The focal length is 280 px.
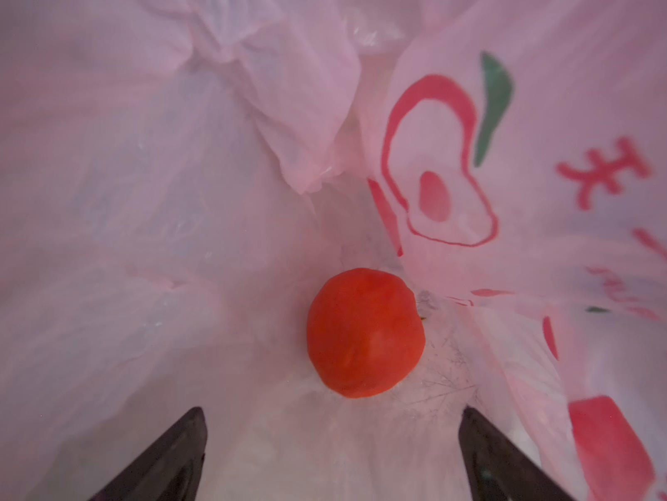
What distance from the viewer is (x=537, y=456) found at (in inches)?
6.93

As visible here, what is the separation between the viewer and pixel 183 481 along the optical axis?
0.078 metres

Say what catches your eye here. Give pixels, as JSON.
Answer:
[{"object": "red tomato", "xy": [365, 332]}]

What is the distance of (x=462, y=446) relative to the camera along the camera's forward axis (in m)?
0.090

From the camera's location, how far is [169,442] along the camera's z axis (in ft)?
0.245

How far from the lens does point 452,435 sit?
167 mm
